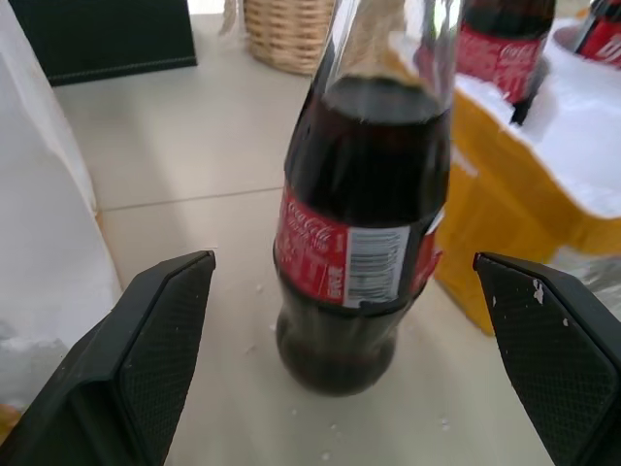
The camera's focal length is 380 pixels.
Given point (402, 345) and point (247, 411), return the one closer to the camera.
Should be point (247, 411).
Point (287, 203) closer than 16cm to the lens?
Yes.
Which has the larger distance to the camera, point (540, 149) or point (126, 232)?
Point (126, 232) lies farther out.
